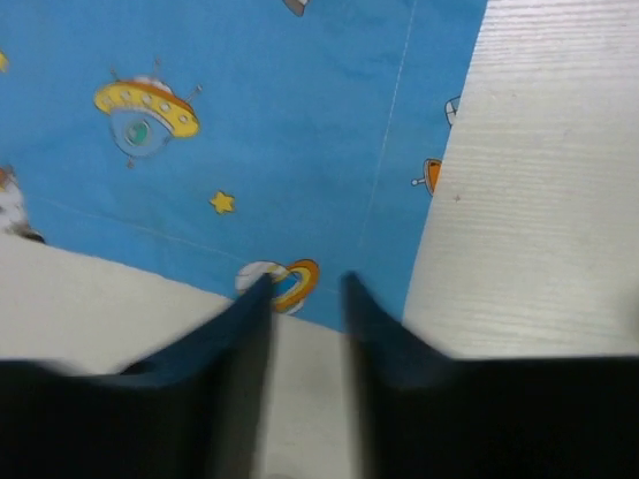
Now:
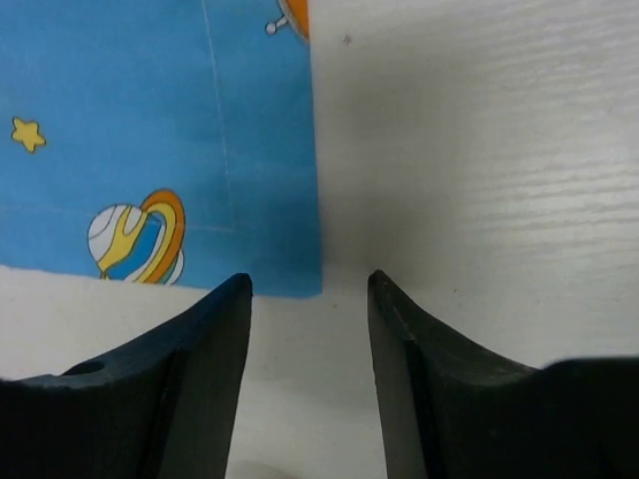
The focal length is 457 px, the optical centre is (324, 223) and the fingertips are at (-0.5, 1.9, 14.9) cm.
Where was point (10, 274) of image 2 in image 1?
[162, 282]
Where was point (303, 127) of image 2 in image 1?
[414, 239]
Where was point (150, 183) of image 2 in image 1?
[300, 254]
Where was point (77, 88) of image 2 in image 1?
[274, 185]
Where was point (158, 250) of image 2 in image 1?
[288, 294]
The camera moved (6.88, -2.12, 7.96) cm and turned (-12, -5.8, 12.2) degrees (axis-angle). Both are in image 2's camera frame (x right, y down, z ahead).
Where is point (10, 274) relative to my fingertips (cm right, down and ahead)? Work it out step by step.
Match in image 1: (162, 282)
Lens distortion: small
Corrected for the turn = (162, 282) rotated by (12, 5.8, -12.2) degrees = (219, 213)
Disparity in x = 219 - 10 = 209 px
Pixels from centre = 219 - 324 = -105 px
Depth = (focal length × move right - pixels from centre × move ahead) / disparity = (457 × 6.88 - (-105) × 7.96) / 209 = (3144.16 - (-835.8)) / 209 = 3979.96 / 209 = 19.0 cm
Right of the camera ≈ -13.2 cm
Down from the camera ≈ 2.2 cm
Offset = (right, down, depth) - fingertips = (-13.2, 2.2, 19.0) - (-0.5, 1.9, 14.9) = (-12.7, 0.3, 4.1) cm
Between the fingers? no
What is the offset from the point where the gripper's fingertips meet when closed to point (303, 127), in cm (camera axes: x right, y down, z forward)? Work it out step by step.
Match in image 1: (414, 239)
Lens distortion: small
Corrected for the turn = (414, 239) rotated by (12, 5.8, -12.2) degrees = (456, 117)
Disparity in x = 456 - 303 = 153 px
Pixels from centre = 456 - 324 = 132 px
Depth = (focal length × move right - pixels from centre × move ahead) / disparity = (457 × 6.88 - 132 × 7.96) / 153 = (3144.16 - 1050.72) / 153 = 2093.44 / 153 = 13.7 cm
Right of the camera = (x - centre x) × depth / focal length = (303 - 324) × 13.7 / 457 = -0.6 cm
Down from the camera = (y - centre y) × depth / focal length = (127 - 223) × 13.7 / 457 = -2.9 cm
Offset = (right, down, depth) - fingertips = (-0.6, -2.9, 13.7) - (-0.5, 1.9, 14.9) = (-0.1, -4.8, -1.2) cm
Between the fingers? no
